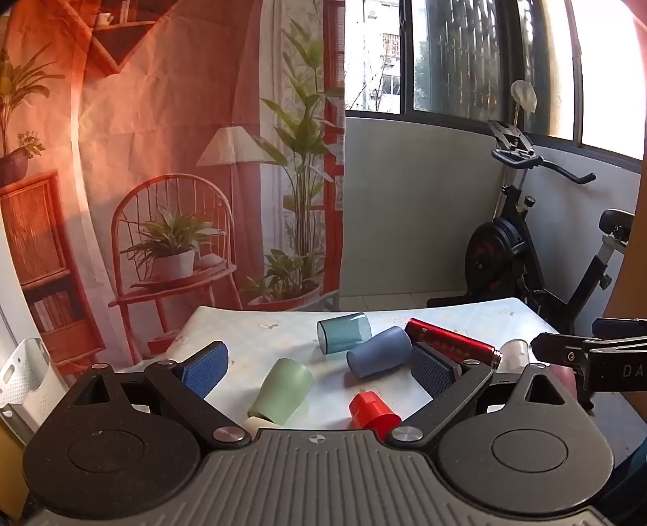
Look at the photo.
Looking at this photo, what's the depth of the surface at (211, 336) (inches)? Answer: roughly 24.6 in
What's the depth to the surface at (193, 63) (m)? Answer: roughly 0.689 m
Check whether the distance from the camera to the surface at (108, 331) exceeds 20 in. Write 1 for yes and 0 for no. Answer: 1
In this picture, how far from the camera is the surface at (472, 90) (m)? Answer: roughly 1.524 m
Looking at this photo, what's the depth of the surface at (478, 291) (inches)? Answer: roughly 58.2 in
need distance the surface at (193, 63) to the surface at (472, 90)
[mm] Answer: roughly 1709 mm
